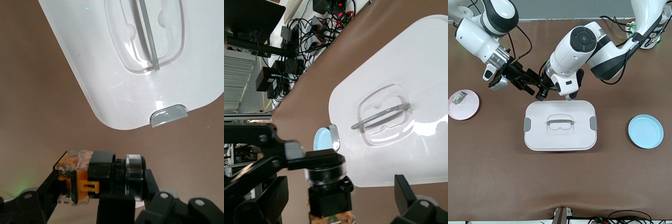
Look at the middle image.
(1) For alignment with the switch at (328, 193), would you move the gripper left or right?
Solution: left
